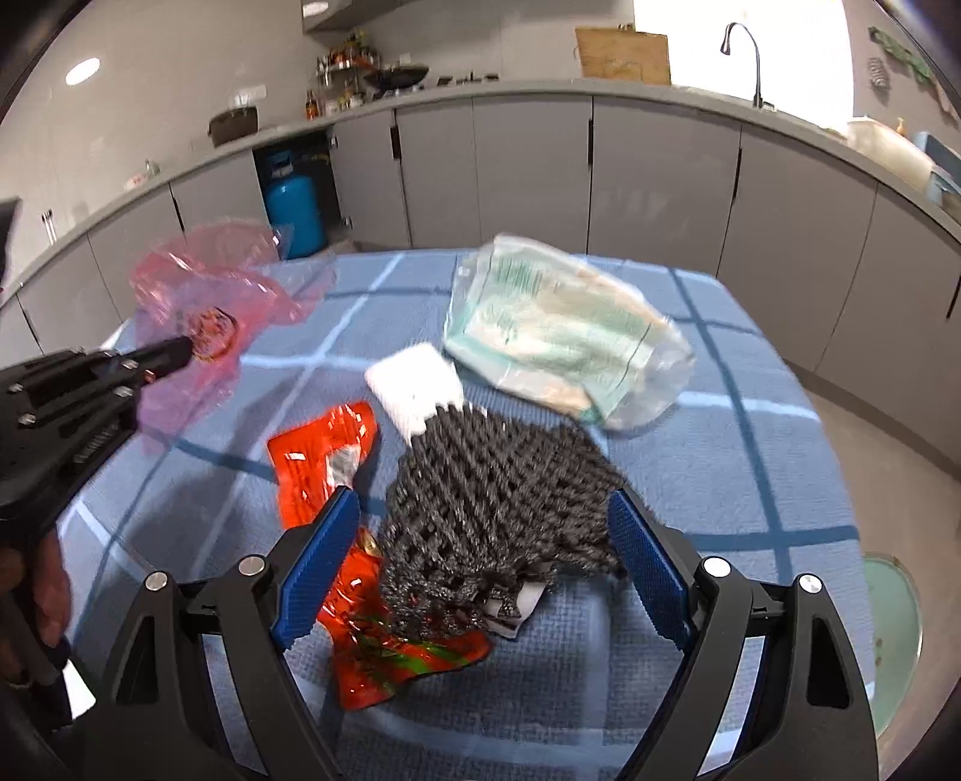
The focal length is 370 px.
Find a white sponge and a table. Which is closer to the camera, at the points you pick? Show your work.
White sponge: pixel (415, 385), depth: about 22.0 cm
Table: pixel (751, 457), depth: about 18.2 cm
Depths: 18.2 < 22.0
Closer: table
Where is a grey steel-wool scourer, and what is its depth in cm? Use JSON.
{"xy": [499, 493], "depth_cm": 12.8}
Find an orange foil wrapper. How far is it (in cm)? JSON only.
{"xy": [328, 457], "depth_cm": 18.3}
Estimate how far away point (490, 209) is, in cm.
120.7
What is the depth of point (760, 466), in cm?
17.6
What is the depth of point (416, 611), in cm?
9.8
